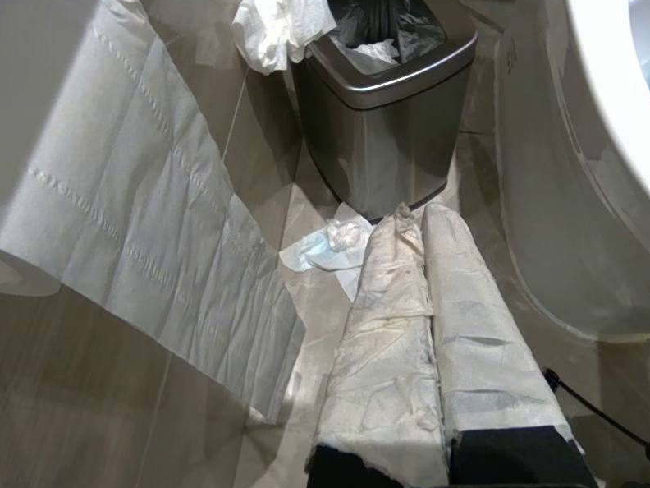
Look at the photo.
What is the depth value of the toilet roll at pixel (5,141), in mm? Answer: That's 161 millimetres.
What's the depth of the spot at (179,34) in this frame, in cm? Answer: It's about 46.2 centimetres away.
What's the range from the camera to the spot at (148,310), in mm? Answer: It's roughly 235 millimetres from the lens.
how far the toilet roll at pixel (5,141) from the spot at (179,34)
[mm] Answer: They're about 334 millimetres apart.
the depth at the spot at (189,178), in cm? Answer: 25.1 centimetres, roughly.
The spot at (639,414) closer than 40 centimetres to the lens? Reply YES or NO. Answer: NO
